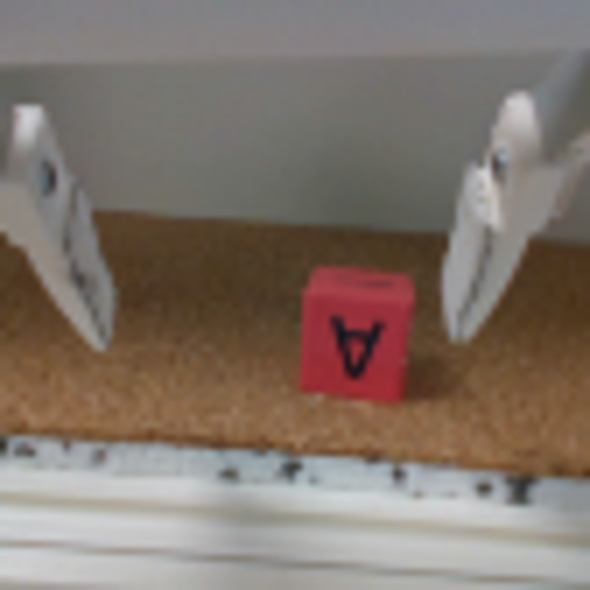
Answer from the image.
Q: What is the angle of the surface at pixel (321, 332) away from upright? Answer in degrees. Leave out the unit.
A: 3
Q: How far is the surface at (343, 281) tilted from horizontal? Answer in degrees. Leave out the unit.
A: 1
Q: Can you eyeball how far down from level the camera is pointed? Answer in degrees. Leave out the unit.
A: 18
